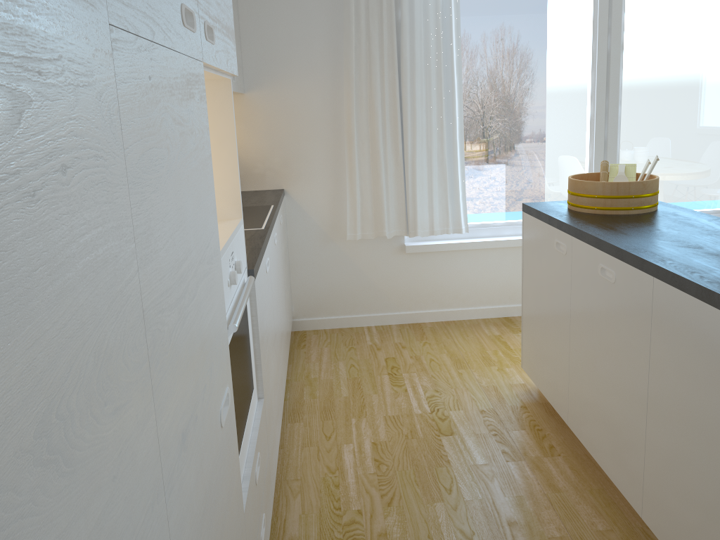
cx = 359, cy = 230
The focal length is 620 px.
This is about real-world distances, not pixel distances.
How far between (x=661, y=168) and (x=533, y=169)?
88 centimetres

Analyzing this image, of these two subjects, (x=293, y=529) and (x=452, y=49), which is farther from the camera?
(x=452, y=49)

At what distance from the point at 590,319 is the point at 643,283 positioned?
1.43ft

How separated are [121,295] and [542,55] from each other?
12.5ft

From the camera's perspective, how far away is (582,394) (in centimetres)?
243

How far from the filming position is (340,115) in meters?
3.89

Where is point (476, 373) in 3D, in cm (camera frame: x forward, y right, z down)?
(337, 63, 77)

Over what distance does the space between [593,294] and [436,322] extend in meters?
1.97

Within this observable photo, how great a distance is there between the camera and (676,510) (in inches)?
70.8

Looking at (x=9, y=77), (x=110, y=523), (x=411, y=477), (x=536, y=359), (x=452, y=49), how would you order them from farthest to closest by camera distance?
1. (x=452, y=49)
2. (x=536, y=359)
3. (x=411, y=477)
4. (x=110, y=523)
5. (x=9, y=77)

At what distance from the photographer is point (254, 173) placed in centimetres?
392

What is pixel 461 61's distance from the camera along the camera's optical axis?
3.85 meters

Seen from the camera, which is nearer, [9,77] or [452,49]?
[9,77]

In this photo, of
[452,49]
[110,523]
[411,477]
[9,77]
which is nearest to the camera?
[9,77]

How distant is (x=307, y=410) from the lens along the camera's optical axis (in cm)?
303

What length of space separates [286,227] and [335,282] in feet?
1.61

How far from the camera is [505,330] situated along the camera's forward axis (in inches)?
157

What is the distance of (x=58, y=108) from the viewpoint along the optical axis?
0.54 meters

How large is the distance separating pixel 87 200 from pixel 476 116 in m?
3.66

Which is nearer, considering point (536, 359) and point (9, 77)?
point (9, 77)

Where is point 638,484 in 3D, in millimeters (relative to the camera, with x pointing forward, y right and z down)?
(2015, 903, 820)

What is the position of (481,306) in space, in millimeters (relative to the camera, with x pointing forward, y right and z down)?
(4196, 818, 509)

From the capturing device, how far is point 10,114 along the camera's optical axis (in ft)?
1.51
